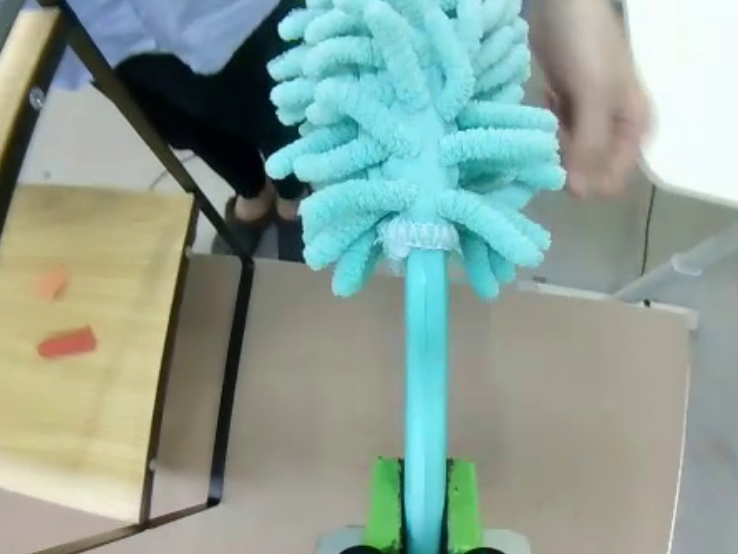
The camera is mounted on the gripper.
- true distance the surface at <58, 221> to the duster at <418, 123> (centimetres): 31.0
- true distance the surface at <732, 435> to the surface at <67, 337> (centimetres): 146.8
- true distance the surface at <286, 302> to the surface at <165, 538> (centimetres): 22.7
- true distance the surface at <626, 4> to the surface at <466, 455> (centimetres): 51.7
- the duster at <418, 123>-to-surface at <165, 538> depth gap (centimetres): 32.6
